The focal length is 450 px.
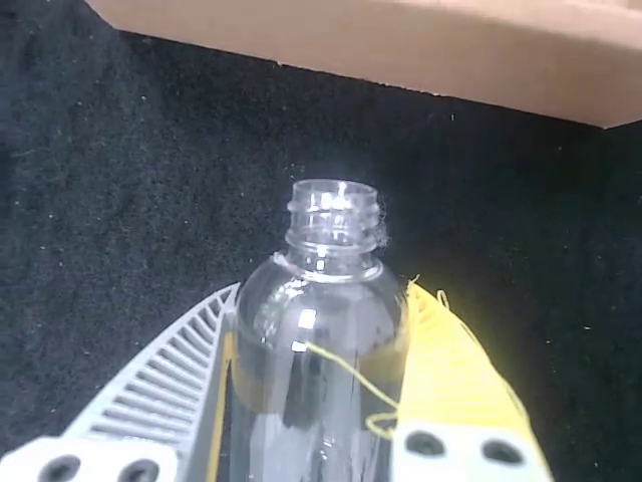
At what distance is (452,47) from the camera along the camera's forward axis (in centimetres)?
11.7

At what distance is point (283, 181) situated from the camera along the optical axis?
0.155 m

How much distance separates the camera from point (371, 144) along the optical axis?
0.511ft

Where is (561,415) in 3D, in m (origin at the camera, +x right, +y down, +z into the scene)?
(0.080, 0.057, 0.152)

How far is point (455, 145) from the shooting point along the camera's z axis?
6.12 inches

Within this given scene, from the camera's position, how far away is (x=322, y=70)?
6.12 inches

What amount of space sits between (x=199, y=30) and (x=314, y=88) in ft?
0.134

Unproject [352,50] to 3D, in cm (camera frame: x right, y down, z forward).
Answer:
(0.9, -5.6, 13.3)

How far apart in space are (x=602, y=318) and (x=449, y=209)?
0.063 meters

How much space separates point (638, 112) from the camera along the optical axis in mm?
134

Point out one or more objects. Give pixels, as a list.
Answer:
- bottle (327, 320)

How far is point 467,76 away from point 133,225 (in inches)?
4.62

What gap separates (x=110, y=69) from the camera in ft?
0.516

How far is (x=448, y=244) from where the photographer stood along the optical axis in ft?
0.505

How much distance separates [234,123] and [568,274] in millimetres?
125
